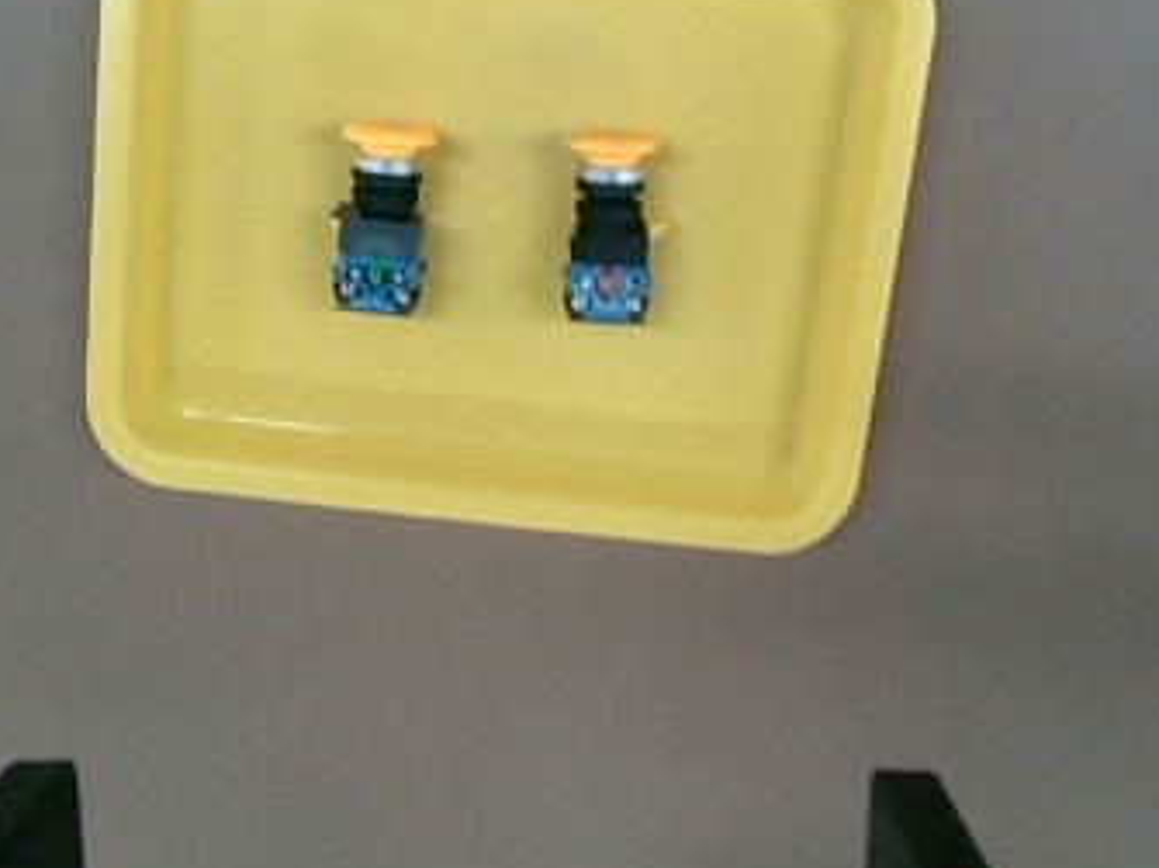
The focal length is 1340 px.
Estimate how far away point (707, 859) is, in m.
0.649
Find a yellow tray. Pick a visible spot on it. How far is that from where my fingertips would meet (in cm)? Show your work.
Where the fingertips would meet: pixel (491, 803), depth ≈ 16.4 cm
Yellow tray: pixel (192, 351), depth ≈ 59.4 cm
Forward = object depth - fingertip depth = 59.4 - 16.4 = 43.0 cm
Right of the fingertips ≈ -16.1 cm
Down from the fingertips ≈ -4.4 cm
Distance = √(forward² + right² + down²) = √(43.0² + (-16.1)² + (-4.4)²) = 46.1 cm
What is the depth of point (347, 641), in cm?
62.5
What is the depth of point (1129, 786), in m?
0.638
